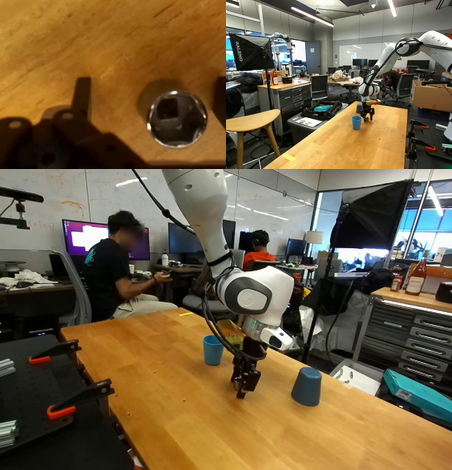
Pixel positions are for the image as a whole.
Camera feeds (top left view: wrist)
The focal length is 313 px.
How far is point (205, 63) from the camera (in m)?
0.159
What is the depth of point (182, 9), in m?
0.155
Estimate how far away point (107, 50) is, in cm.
15.7
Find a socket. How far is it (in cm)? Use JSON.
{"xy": [177, 119], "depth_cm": 14.6}
